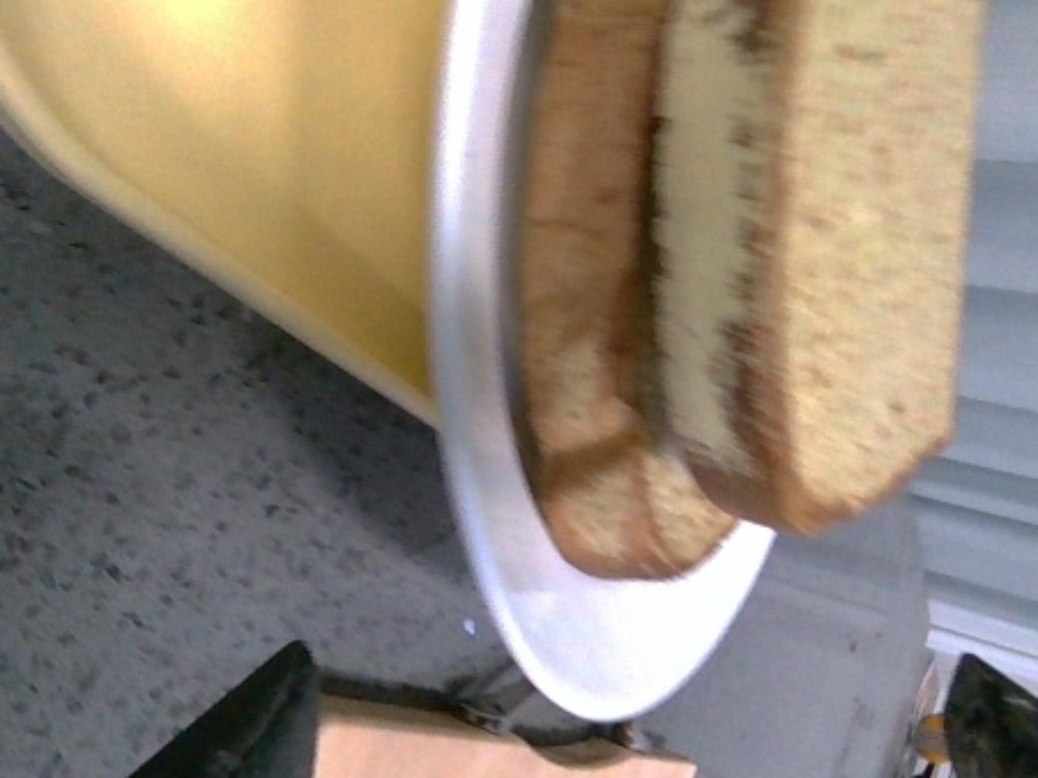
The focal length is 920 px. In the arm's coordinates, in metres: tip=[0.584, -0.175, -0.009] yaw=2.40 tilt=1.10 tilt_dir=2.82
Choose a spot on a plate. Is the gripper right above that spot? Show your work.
Plate: at (611, 647)
Spot straight below the gripper: (143, 604)
Error right in the picture ≈ 0.087 m
Error up in the picture ≈ -0.023 m
Picture right, in the arm's axes = (cos(yaw), sin(yaw)) = (cos(2.40), sin(2.40)) = (-0.737, 0.675)
Picture up, in the arm's axes = (-sin(yaw), cos(yaw)) = (-0.675, -0.737)
Move = error right * picture right + error up * picture up = 0.087 * (-0.737, 0.675) + (-0.023) * (-0.675, -0.737) = (-0.049, 0.076) m
Goal = tip + move = (0.584, -0.175) + (-0.049, 0.076) = (0.535, -0.099) m
Length of the move = sqrt((-0.049)^2 + 0.076^2) = 0.090 m
Lined up (within 0.02 m)? 0.090 >= 0.02, so no
